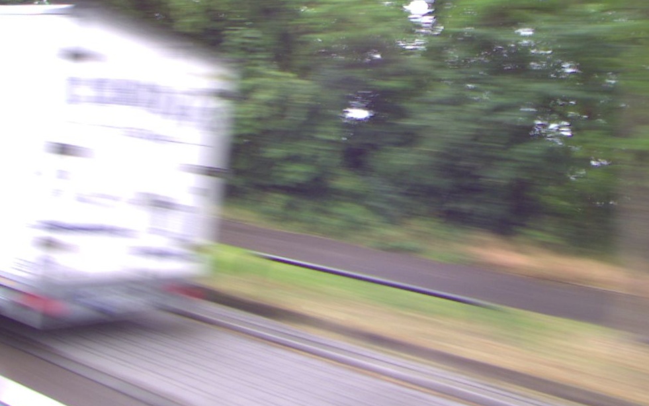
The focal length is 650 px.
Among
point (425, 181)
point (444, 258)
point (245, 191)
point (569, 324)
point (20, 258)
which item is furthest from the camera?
point (245, 191)

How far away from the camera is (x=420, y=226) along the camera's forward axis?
43.4ft

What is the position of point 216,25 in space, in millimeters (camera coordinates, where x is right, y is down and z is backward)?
(-3067, -4827, -18476)

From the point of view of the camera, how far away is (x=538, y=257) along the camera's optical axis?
11.5 meters

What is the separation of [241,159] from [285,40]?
11.5ft

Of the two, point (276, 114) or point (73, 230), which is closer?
point (73, 230)

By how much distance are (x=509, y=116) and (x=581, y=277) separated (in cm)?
307

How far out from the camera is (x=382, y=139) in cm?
1452

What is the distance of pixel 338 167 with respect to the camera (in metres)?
14.4

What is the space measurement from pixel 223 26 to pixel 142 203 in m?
12.6

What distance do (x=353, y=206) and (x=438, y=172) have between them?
72.7 inches

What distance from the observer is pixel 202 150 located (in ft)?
19.9

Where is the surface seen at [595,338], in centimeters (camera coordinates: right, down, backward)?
(264, 127, -630)

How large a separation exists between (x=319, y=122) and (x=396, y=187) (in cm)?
213

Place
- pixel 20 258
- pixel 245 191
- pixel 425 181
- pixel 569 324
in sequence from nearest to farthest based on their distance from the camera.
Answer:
1. pixel 20 258
2. pixel 569 324
3. pixel 425 181
4. pixel 245 191

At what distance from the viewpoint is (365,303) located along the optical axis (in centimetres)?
710

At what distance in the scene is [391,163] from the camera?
13894mm

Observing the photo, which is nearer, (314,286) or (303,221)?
(314,286)

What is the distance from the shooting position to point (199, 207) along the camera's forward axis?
6140 mm

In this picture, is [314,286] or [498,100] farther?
[498,100]

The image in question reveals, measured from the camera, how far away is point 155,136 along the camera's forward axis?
5554 mm

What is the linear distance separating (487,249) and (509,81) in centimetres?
303

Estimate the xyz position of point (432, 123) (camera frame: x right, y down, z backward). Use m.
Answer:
(2.15, -1.52, -12.84)
